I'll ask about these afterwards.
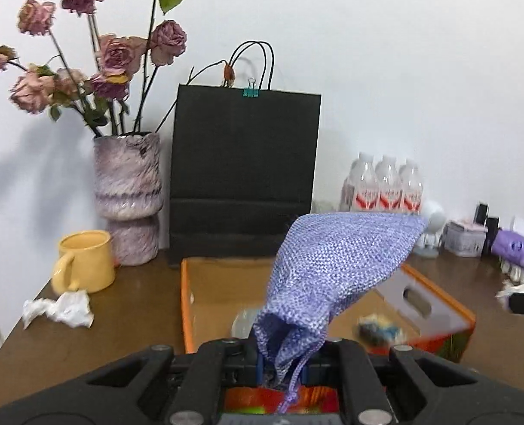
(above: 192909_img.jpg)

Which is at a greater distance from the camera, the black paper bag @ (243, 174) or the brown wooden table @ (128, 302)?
The black paper bag.
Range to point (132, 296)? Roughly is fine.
46 centimetres.
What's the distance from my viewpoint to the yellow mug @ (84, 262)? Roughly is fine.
44 centimetres.
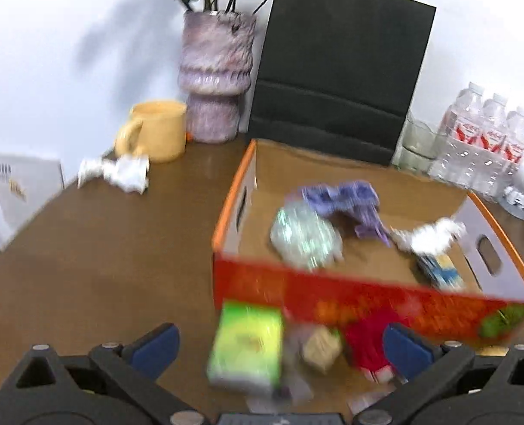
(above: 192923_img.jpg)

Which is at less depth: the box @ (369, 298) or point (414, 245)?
The box @ (369, 298).
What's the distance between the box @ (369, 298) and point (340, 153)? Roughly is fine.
35 centimetres.
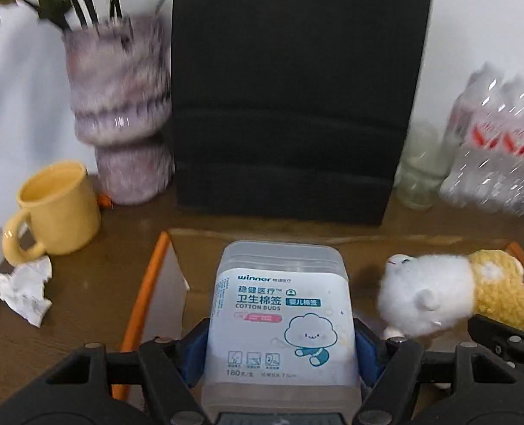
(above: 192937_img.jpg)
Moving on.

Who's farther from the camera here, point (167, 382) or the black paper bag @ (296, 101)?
The black paper bag @ (296, 101).
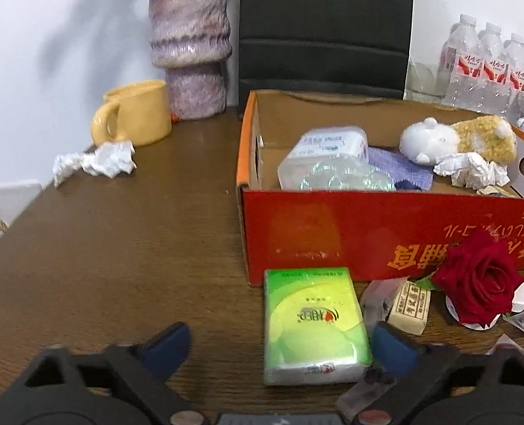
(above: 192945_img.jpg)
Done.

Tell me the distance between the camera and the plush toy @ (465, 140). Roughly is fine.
29 centimetres.
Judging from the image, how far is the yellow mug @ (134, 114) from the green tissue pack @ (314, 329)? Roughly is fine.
37 centimetres.
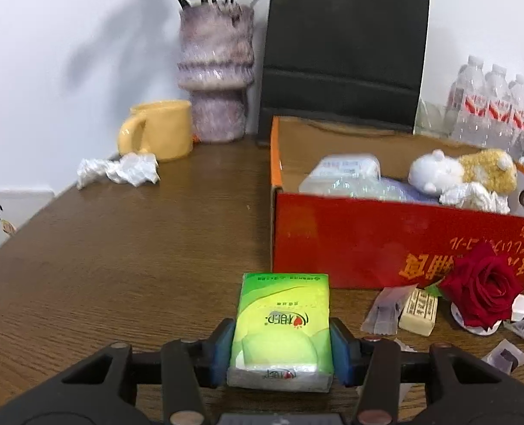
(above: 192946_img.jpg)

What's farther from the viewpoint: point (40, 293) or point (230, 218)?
Point (230, 218).
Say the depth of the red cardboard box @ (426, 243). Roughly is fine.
19 centimetres.
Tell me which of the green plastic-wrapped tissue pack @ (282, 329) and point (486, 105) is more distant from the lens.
Point (486, 105).
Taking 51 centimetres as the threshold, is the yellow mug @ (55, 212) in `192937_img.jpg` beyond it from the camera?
No.
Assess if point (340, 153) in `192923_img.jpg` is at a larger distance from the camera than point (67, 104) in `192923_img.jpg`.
No.
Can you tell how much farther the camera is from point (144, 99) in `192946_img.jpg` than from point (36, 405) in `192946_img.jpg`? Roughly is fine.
58 centimetres.
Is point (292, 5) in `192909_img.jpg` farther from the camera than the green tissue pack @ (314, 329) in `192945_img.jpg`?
Yes.
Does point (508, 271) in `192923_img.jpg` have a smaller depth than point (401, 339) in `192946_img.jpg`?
No.
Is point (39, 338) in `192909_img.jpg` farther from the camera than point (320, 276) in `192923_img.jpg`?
Yes.
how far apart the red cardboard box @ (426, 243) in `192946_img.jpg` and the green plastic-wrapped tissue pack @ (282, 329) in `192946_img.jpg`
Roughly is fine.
11 centimetres.
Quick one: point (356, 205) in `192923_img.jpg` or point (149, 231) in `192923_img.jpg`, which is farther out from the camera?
Point (149, 231) in `192923_img.jpg`.
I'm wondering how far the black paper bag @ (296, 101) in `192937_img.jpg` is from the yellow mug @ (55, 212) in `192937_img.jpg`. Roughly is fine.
28 centimetres.
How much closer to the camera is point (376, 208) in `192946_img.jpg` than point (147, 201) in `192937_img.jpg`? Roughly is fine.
24 centimetres.
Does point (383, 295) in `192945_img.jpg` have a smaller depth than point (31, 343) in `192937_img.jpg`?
Yes.
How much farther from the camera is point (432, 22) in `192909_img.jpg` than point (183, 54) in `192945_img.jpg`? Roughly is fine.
20 centimetres.
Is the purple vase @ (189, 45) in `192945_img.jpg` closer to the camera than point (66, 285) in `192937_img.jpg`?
No.
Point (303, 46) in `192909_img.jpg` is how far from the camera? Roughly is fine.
61 centimetres.
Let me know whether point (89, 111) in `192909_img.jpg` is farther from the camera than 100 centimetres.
No.
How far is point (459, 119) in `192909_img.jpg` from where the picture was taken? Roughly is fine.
71 centimetres.
